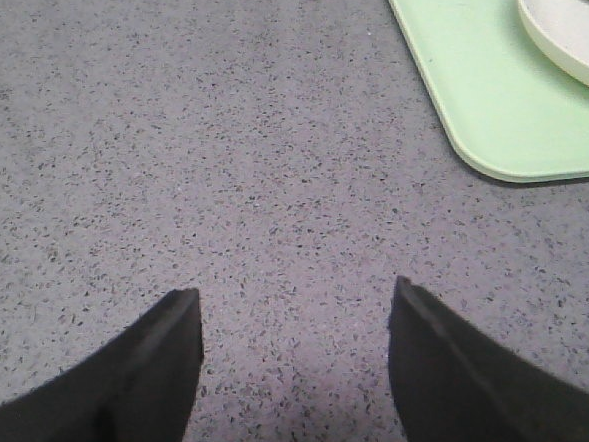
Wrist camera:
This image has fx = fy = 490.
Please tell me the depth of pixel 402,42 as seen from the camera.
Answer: 35.2 centimeters
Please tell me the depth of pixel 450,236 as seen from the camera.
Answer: 25.7 centimeters
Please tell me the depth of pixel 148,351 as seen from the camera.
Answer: 8.7 centimeters
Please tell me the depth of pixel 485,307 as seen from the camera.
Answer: 23.4 centimeters
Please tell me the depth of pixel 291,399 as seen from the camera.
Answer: 20.9 centimeters
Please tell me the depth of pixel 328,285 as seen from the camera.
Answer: 23.9 centimeters
